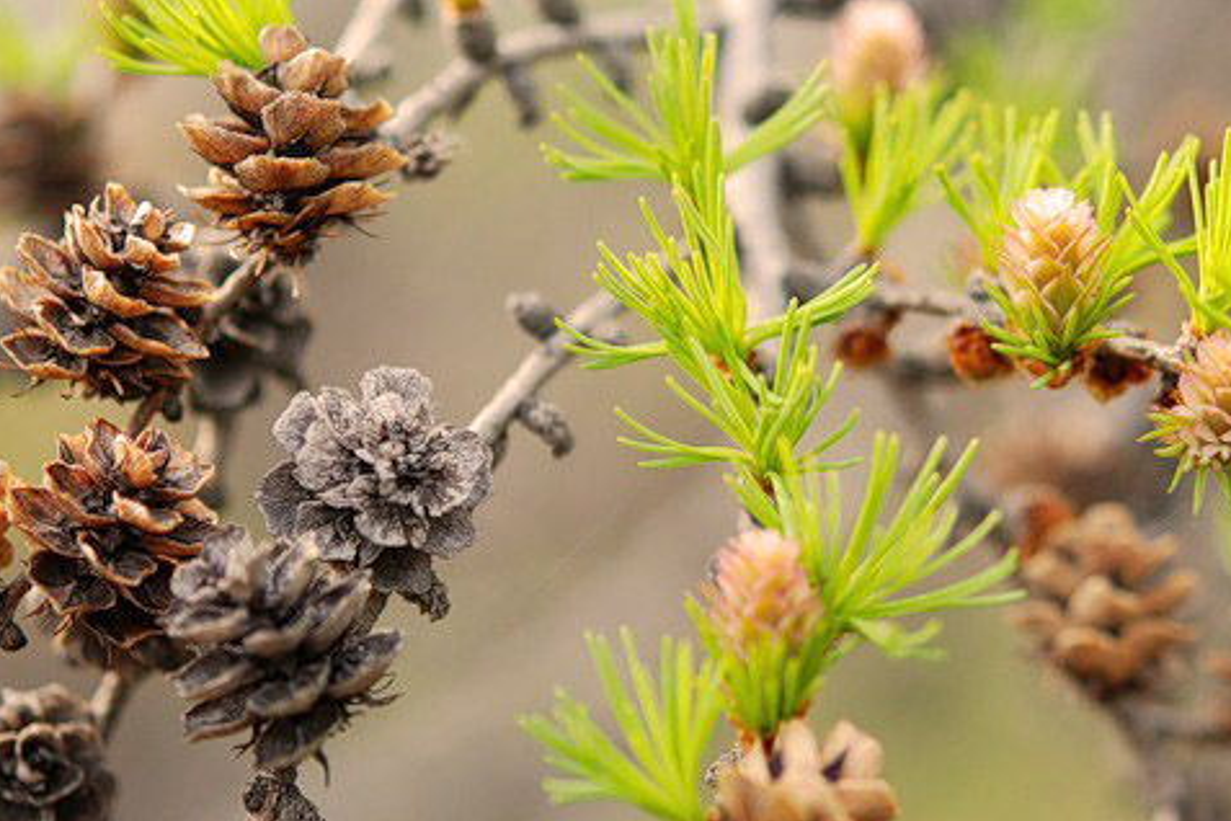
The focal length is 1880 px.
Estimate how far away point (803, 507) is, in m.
0.174
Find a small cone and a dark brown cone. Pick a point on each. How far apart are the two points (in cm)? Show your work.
Small cone: at (290, 151), depth ≈ 18.5 cm
Dark brown cone: at (114, 540), depth ≈ 17.6 cm
Difference in the image plane ≈ 4.0 cm
Depth difference = 18.5 - 17.6 = 0.9 cm
Total distance = √(difference in the image plane² + depth difference²) = √(4.0² + 0.9²) = 4.1 cm
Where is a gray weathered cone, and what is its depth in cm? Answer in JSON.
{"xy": [380, 481], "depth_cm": 17.4}
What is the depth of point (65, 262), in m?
0.186
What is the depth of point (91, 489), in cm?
17.6
